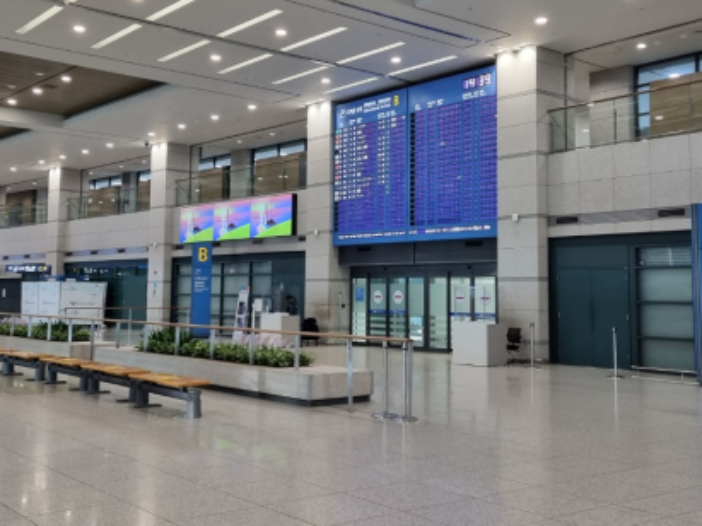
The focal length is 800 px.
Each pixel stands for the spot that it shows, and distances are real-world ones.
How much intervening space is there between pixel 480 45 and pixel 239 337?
819 centimetres

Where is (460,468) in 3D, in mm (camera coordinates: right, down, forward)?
(908, 1701, 6729)

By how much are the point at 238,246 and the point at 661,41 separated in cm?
1425

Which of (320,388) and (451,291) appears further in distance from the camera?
(451,291)

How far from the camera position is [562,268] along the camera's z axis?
55.5 ft

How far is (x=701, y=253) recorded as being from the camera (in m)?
12.5

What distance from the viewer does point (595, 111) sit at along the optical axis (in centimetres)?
1630

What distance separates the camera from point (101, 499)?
18.4 ft

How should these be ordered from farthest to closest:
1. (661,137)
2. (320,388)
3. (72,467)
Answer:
(661,137) > (320,388) > (72,467)

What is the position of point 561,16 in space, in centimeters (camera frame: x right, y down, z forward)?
(392, -461, 1471)

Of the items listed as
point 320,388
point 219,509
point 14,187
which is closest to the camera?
point 219,509

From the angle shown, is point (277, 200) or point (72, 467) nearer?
point (72, 467)

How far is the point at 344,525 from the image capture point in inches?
198

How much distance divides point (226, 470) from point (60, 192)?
2928 cm

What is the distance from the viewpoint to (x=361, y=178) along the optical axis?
2079 cm

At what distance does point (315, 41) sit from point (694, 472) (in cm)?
1214

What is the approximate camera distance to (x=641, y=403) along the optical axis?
10849mm

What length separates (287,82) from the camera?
65.2 ft

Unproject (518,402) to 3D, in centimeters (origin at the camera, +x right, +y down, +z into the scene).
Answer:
(230, 190, 1107)

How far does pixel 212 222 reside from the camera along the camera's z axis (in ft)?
84.7

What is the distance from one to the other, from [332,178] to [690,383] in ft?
36.7

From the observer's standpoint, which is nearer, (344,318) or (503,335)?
(503,335)

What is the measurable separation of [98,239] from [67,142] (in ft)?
15.0
